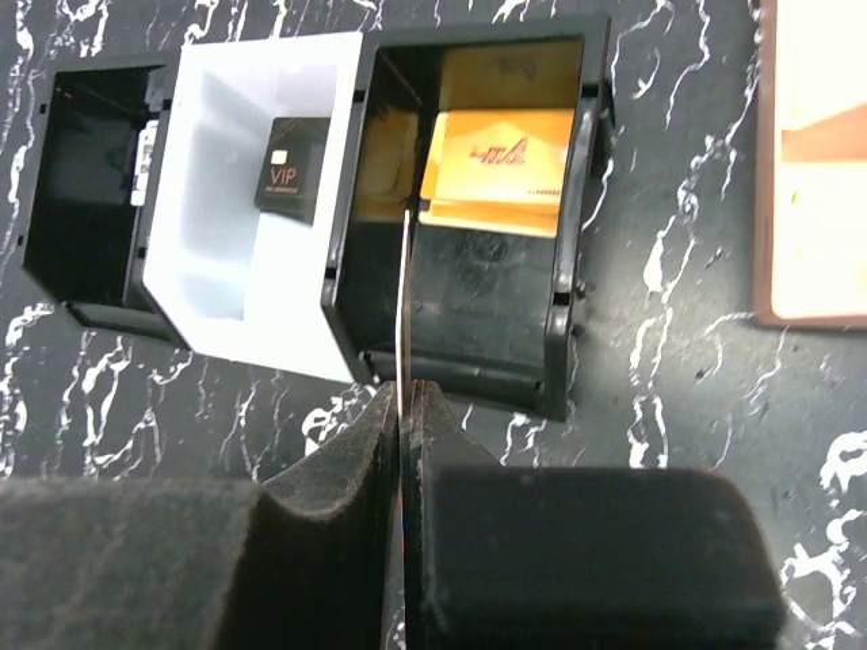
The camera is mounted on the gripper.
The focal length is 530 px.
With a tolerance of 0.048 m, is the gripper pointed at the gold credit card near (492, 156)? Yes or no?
no
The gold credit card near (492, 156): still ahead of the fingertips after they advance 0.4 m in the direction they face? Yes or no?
no
